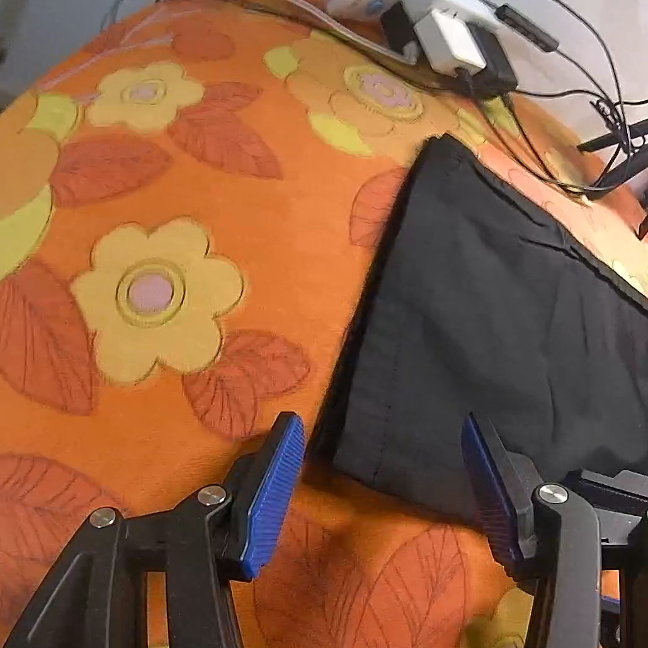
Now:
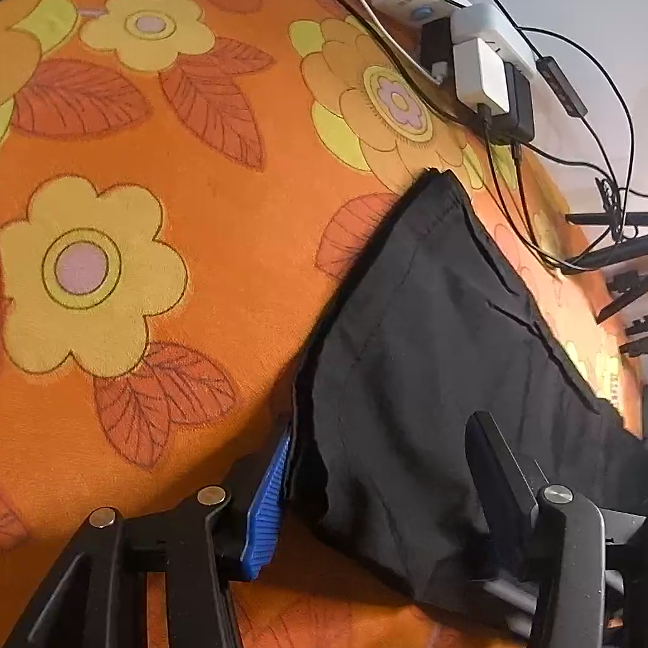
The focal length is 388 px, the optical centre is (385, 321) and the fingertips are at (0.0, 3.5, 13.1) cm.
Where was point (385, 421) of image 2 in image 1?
[450, 358]
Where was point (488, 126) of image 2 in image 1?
[472, 85]
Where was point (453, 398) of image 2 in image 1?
[508, 328]
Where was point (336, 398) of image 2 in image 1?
[392, 350]
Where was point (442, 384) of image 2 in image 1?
[495, 316]
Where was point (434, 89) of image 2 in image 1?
[411, 69]
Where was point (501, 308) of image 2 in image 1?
[534, 241]
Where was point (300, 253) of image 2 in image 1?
[335, 235]
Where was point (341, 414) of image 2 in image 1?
[396, 365]
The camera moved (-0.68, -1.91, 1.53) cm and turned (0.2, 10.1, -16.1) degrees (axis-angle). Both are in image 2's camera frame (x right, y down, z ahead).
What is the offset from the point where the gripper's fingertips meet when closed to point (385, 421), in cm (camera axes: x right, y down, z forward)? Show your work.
In image 1: (450, 358)
Lens distortion: small
Without the rotation = (450, 358) rotated by (-0.2, -10.1, 16.1) degrees = (369, 366)
Shift in y = 366 − 421 = -55 px
Pixels from centre = 366 − 321 = 45 px
Depth = (focal length × move down − pixels from centre × move ahead) / shift = (388 × (-1.91) − 45 × 1.53) / (-55) = (-741.08 − 68.85) / (-55) = -809.93 / (-55) = 14.7 cm
Right of the camera = (x − centre x) × depth / focal length = (385 − 385) × 14.7 / 388 = 0.0 cm
Down from the camera = (y − centre y) × depth / focal length = (421 − 321) × 14.7 / 388 = 3.8 cm
Offset = (right, down, depth) − fingertips = (0.0, 3.8, 14.7) − (0.0, 3.5, 13.1) = (0.0, 0.3, 1.6) cm
Would closing now pinch that exact spot? maybe
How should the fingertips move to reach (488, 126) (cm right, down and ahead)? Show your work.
In image 1: (472, 85)
Lens distortion: too large to triangulate
Depth by eye ≈ 25.7 cm
Right of the camera ≈ 7.7 cm
Down from the camera ≈ -14.7 cm
Offset = (right, down, depth) − fingertips = (7.7, -14.7, 25.7) − (0.0, 3.5, 13.1) = (7.7, -18.2, 12.6) cm
Would closing now pinch that exact spot? no
